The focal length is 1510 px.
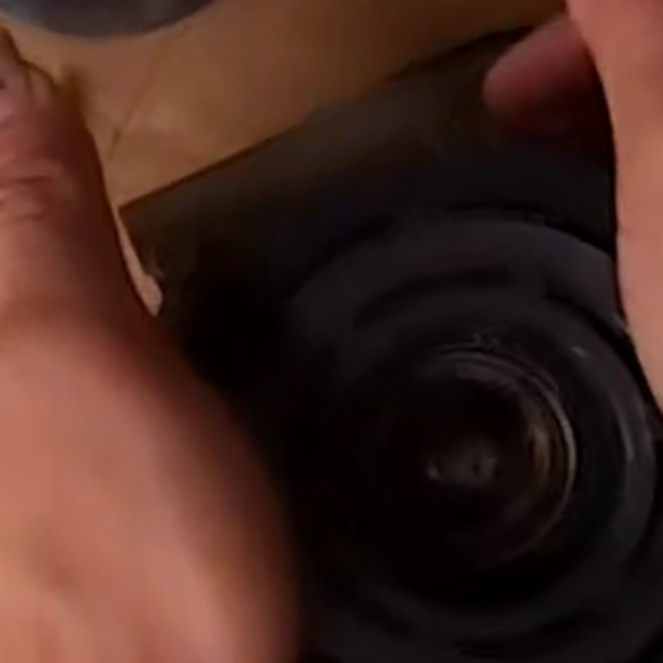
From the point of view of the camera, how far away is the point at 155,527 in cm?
22.0

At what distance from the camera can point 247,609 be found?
22.6cm

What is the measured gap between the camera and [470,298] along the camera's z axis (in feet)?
0.827

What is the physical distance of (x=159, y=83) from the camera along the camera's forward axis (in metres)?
0.440

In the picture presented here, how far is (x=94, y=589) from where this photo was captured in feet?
0.722

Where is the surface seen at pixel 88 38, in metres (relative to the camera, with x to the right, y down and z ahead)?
(-0.070, -0.085, 0.433)

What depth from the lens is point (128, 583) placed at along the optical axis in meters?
0.220

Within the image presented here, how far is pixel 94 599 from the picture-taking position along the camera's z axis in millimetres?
220

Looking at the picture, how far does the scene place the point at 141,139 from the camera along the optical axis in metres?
0.441

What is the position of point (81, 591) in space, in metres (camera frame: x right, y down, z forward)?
(-0.037, 0.038, 0.220)

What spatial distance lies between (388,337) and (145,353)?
0.137 feet

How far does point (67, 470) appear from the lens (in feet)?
0.722

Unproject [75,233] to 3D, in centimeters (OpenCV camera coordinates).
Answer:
(-4.1, -1.6, 23.9)
